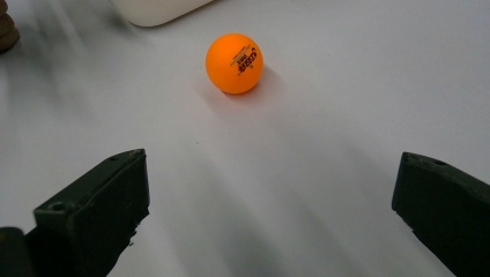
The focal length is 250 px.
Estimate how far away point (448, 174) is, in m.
0.07
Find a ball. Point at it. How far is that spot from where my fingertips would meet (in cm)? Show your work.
Where the fingertips would meet: at (264, 153), depth: about 11.2 cm
Ball: at (234, 57), depth: about 15.7 cm
Forward = object depth - fingertip depth = 15.7 - 11.2 = 4.5 cm
Right of the fingertips: about -1.5 cm
Down from the fingertips: about -5.7 cm
Distance = sqrt(forward^2 + right^2 + down^2) = sqrt(4.5^2 + (-1.5)^2 + (-5.7)^2) = 7.4 cm
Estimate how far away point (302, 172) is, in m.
0.15
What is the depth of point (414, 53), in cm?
19.0
